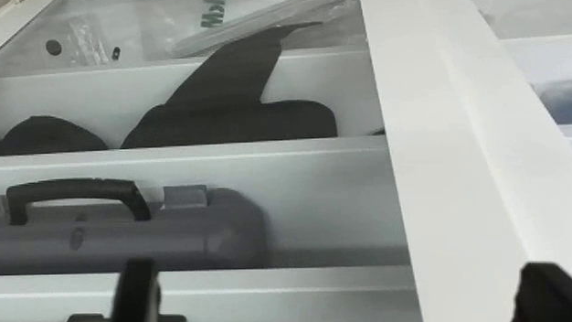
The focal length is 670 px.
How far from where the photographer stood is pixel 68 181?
636 mm

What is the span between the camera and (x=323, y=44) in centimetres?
93.2

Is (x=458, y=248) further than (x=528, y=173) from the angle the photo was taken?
No

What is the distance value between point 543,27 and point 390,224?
671mm

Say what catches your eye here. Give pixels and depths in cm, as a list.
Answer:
- black handle (76, 187): 63.1 cm

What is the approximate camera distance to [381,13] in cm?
81.9

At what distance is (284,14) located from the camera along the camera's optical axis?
1.126 metres

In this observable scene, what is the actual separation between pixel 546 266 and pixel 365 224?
1.785 ft

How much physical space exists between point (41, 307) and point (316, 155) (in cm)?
30.0

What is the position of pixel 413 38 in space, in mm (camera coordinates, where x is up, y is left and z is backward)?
(127, -132, -739)

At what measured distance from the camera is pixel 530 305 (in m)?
0.161

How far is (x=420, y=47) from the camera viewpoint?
0.716 meters

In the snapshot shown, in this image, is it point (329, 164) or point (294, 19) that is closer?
point (329, 164)

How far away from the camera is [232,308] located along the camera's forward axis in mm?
491

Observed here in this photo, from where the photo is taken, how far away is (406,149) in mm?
517

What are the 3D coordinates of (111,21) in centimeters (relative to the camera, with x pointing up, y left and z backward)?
(25.2, 31.6, -121.1)

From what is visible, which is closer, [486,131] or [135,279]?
[135,279]

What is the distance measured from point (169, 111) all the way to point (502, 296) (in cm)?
58.9
